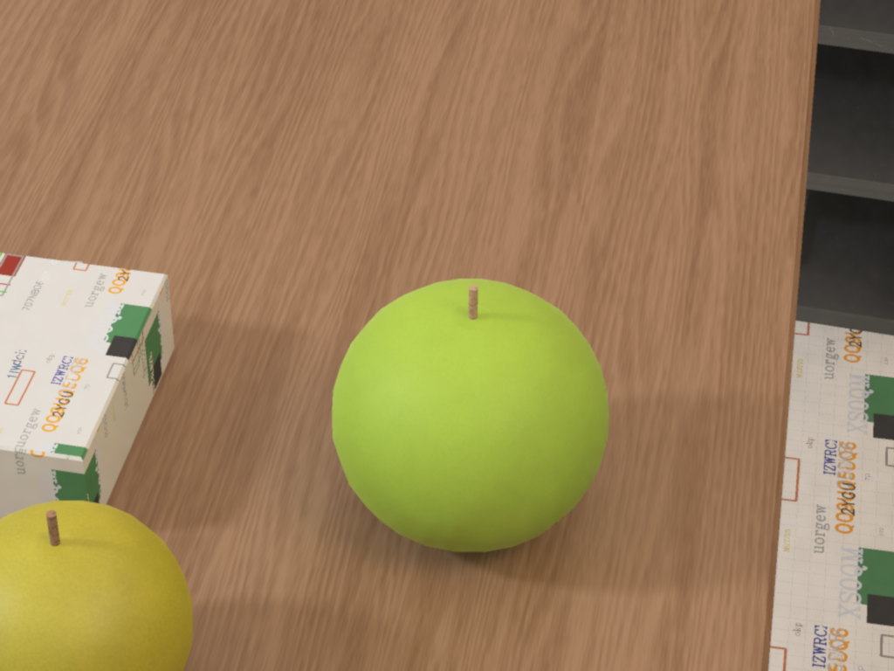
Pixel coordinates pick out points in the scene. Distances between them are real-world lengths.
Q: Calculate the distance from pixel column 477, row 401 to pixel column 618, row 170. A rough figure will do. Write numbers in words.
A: two hundred nine millimetres
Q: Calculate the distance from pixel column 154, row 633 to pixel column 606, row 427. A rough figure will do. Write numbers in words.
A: one hundred forty-two millimetres
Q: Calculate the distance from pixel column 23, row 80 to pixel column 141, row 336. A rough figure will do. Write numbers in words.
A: one hundred ninety millimetres
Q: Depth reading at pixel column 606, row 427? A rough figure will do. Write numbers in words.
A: six hundred eighteen millimetres
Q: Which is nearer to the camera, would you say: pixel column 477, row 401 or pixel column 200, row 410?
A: pixel column 477, row 401
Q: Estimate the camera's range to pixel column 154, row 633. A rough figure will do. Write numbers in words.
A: five hundred fifty-three millimetres
